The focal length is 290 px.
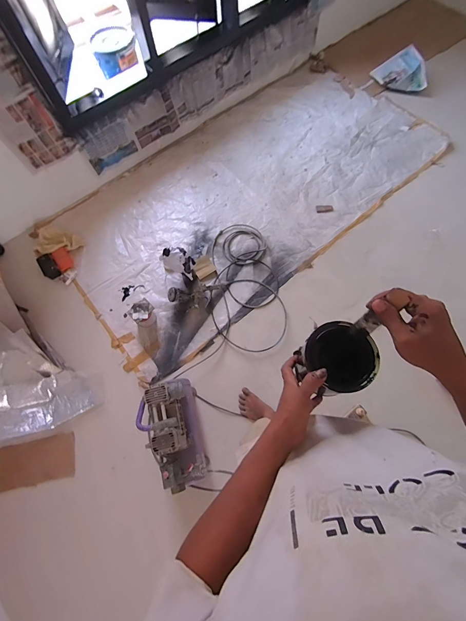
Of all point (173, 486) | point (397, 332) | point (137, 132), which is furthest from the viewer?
point (137, 132)

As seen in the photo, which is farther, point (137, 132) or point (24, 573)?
point (137, 132)

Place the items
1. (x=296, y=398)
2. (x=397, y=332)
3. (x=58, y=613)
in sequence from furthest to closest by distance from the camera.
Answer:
(x=58, y=613)
(x=296, y=398)
(x=397, y=332)

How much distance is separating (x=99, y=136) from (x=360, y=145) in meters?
1.59

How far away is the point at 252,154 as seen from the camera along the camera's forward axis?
1.90 metres

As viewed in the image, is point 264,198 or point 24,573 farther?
point 264,198

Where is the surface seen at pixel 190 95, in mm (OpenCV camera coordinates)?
(-265, -1330, 1779)

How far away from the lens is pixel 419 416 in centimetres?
118.4

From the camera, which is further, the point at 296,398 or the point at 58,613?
the point at 58,613

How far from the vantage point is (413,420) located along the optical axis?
119.9 centimetres

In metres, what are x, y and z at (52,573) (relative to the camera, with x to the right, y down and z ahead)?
(-0.786, 1.144, 1.255)

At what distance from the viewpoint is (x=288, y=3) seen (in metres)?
1.86

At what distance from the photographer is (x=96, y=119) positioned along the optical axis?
1550 millimetres

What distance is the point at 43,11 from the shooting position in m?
1.39

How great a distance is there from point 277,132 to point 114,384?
1881mm

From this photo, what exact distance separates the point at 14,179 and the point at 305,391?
1.88m

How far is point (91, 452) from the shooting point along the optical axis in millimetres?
1352

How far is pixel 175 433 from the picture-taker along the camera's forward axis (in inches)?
40.35

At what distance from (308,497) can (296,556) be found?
0.225 ft

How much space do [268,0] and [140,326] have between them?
217.1 cm

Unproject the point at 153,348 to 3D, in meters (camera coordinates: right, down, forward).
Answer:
(-0.412, 0.197, 1.487)

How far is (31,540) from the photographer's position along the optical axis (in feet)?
4.19

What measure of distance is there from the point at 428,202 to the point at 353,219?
0.58 metres
